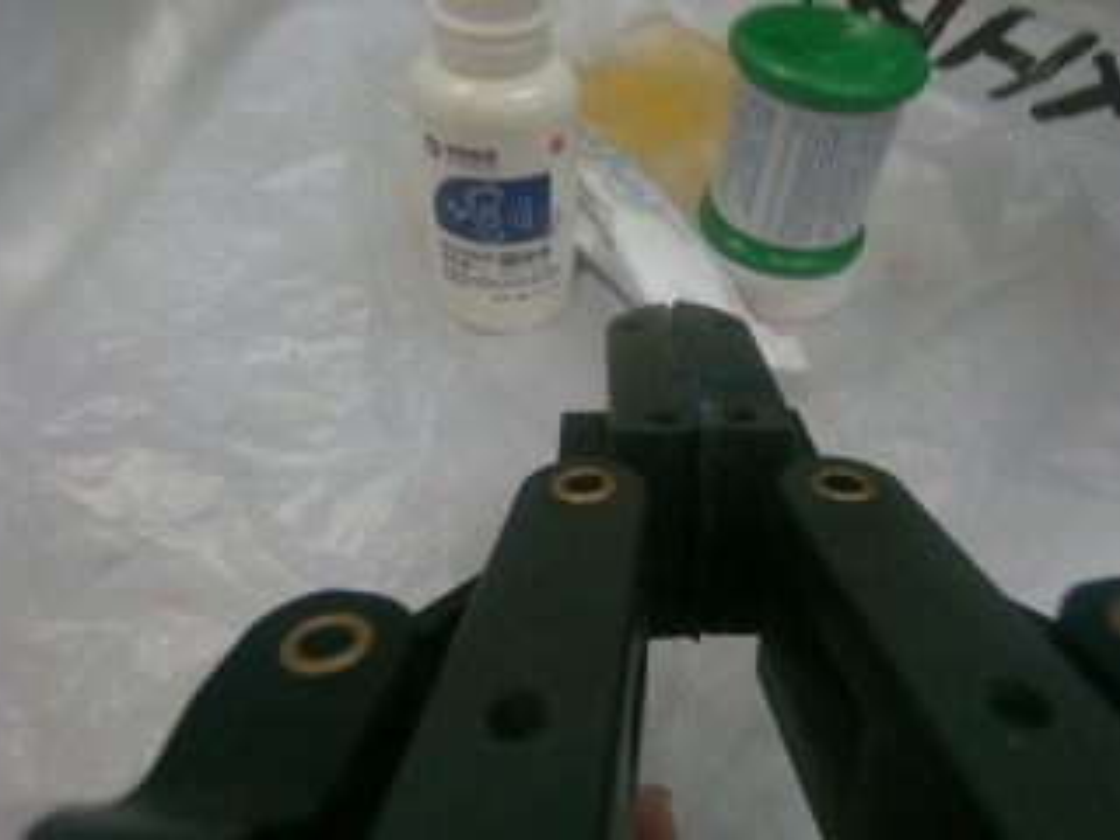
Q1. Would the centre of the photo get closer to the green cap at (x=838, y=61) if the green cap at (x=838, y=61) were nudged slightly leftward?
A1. yes

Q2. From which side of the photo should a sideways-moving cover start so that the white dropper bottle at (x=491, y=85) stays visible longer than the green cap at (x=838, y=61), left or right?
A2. right

